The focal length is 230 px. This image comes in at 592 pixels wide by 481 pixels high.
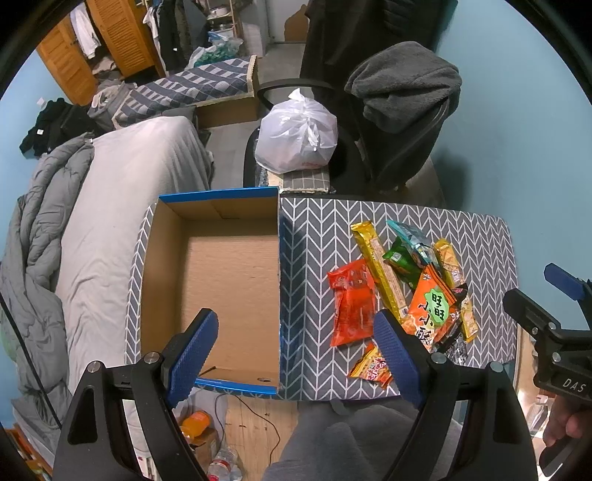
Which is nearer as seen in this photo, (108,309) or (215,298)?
(215,298)

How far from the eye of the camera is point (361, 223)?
393mm

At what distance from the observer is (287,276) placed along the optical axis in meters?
0.39

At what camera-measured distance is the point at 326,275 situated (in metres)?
0.39

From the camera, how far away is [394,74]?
1.160 ft

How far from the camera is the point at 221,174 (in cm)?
125.0

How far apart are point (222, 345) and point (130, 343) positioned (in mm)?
216

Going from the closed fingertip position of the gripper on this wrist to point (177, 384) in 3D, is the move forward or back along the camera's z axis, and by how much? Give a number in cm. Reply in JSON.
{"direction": "back", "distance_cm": 6.4}

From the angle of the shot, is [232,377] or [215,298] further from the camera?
[215,298]

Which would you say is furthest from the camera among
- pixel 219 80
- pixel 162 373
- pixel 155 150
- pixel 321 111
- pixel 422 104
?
pixel 219 80

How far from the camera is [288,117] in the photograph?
0.56 metres

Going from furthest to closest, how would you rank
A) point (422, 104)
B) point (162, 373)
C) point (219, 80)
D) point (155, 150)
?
point (219, 80) > point (155, 150) > point (422, 104) > point (162, 373)

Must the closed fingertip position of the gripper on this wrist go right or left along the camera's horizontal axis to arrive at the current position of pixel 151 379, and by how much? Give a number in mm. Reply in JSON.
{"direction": "left", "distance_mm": 51}

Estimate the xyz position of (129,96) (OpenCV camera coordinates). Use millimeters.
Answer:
(-1330, -1232, 1130)

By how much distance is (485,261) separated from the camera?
0.38 meters

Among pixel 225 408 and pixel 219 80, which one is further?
pixel 219 80

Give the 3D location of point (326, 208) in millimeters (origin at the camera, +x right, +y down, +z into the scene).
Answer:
(61, -78, 427)

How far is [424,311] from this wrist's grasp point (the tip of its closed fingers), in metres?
0.20

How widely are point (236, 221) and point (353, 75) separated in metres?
0.47

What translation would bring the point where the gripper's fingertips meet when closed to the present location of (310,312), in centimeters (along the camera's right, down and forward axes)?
(2.7, 7.2, 24.2)

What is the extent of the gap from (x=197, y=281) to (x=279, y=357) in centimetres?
22.2

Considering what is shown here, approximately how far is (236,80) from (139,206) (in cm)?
92.1

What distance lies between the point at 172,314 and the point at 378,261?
37.8 cm

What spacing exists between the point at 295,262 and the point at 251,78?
4.014ft

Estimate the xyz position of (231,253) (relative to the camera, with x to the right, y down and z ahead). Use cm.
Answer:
(-11.7, 0.8, 40.4)

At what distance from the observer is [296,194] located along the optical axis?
63.7cm

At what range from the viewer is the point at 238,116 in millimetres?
1318
